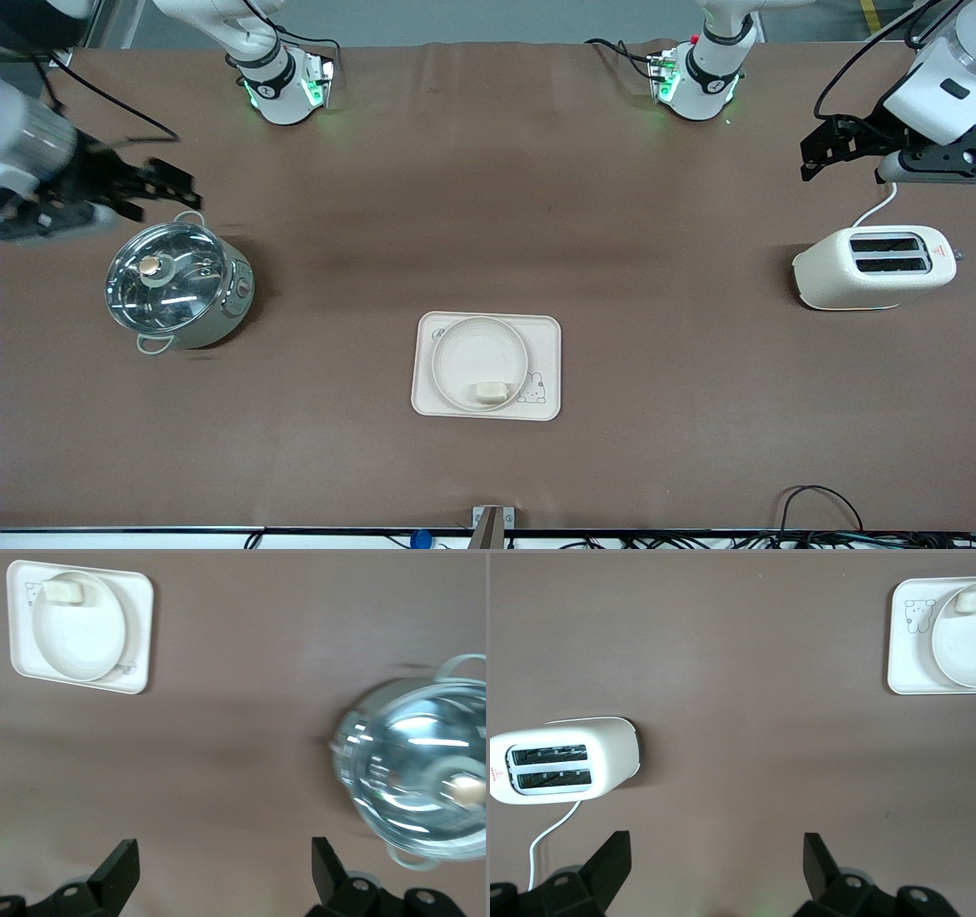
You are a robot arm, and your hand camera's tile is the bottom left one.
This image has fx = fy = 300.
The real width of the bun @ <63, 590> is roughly 3.8 cm.
